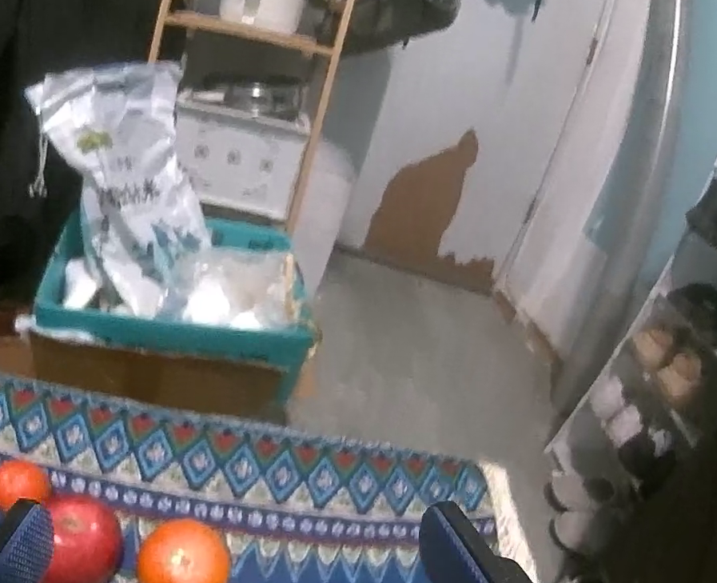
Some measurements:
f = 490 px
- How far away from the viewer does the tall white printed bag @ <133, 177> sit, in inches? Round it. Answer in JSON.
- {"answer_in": 24}
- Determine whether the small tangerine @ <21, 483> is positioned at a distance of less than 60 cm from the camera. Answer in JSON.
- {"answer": true}
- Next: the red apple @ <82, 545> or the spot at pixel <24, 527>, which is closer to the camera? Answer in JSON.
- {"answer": "spot at pixel <24, 527>"}
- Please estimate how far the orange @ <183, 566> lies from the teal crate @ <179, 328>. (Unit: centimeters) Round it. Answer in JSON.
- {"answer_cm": 33}
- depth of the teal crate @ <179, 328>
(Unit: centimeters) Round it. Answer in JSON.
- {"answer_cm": 55}
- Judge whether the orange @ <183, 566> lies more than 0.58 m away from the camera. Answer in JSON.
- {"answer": false}
